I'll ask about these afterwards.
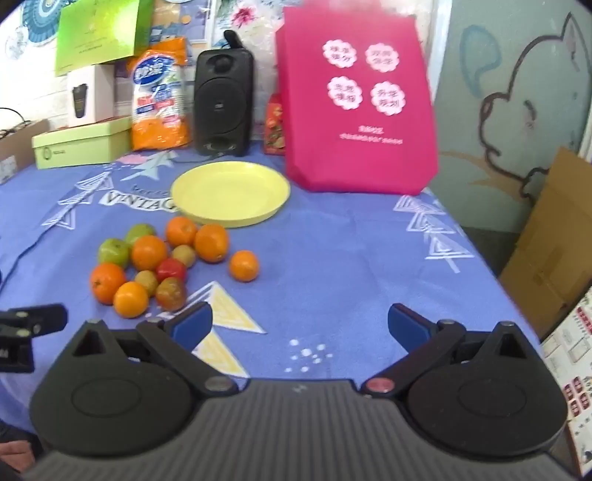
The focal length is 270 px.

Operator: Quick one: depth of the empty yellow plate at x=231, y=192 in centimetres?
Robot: 43.6 cm
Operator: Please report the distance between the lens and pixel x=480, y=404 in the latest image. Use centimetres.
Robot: 4.2 cm
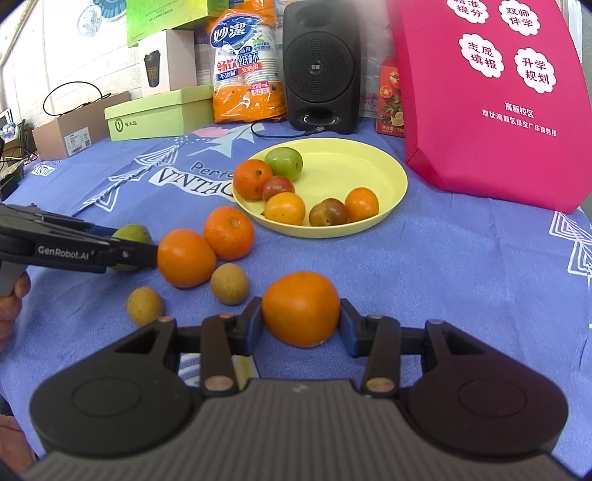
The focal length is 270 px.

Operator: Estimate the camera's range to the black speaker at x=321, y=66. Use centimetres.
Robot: 36.5 cm
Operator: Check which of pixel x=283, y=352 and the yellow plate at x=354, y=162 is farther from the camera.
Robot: the yellow plate at x=354, y=162
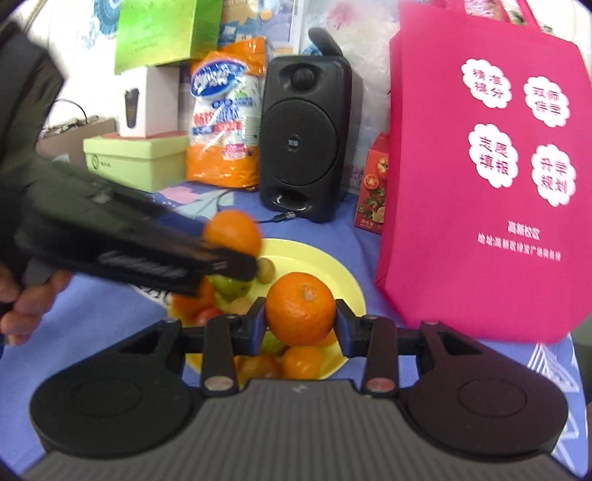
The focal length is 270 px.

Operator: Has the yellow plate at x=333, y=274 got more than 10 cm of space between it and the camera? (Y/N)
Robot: Y
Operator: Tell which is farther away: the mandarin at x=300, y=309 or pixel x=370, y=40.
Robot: pixel x=370, y=40
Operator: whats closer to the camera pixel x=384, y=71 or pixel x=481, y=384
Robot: pixel x=481, y=384
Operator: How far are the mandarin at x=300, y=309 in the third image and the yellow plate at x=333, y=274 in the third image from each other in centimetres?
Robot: 18.1 cm
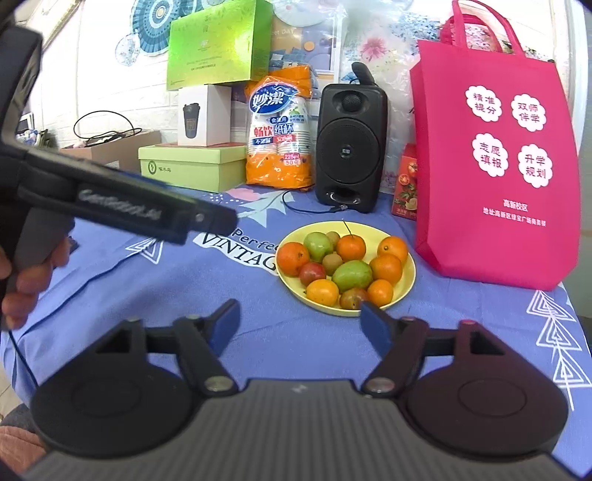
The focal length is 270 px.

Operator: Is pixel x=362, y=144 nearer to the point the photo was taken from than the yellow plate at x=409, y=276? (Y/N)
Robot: N
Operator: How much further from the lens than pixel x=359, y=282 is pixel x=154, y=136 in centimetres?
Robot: 43.9 cm
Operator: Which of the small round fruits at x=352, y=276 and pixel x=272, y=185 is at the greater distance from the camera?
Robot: pixel x=272, y=185
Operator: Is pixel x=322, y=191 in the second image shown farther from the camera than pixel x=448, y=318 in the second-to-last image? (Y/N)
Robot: Y
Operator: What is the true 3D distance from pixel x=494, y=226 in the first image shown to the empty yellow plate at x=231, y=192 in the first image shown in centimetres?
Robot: 97.8 cm
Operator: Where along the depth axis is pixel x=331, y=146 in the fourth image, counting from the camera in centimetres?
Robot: 47.8 cm
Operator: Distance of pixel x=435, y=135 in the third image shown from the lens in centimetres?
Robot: 23.5 cm
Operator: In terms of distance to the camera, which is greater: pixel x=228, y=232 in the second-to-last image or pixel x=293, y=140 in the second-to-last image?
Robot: pixel x=293, y=140 in the second-to-last image
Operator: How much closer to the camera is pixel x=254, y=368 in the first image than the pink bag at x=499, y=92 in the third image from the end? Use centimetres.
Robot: 4.5 cm
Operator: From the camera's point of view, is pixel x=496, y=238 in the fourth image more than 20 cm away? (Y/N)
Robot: Y
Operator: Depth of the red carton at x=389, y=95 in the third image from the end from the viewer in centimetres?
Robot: 36.6 cm
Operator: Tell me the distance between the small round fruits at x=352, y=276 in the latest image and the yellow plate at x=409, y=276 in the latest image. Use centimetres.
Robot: 8.4 cm
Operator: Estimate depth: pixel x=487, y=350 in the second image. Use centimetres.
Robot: 6.0 cm
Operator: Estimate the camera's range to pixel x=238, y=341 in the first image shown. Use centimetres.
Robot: 21.4 cm
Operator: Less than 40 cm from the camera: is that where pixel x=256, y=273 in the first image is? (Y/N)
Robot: Y
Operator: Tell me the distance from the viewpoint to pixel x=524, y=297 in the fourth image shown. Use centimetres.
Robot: 29.1 cm
